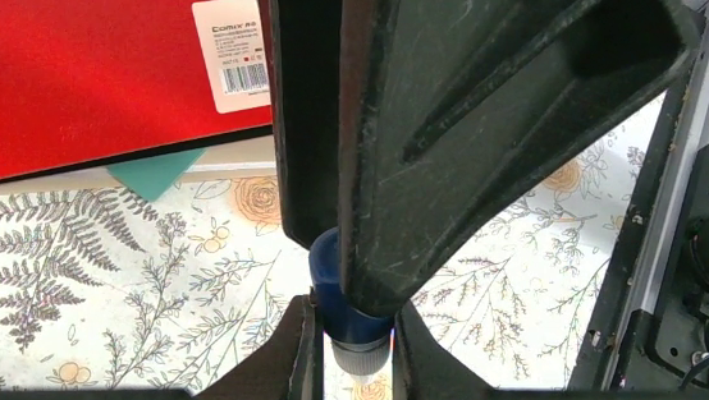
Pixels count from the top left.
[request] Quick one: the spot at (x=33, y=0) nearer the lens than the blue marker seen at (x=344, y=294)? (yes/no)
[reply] No.
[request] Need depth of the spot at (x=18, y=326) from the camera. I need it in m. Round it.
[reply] 0.30 metres.
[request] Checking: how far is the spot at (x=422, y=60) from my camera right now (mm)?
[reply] 89 millimetres.
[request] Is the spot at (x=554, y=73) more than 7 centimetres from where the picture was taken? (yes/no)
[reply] Yes.
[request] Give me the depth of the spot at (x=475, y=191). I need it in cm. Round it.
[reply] 11 centimetres.
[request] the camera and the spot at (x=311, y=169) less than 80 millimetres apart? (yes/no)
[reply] No.
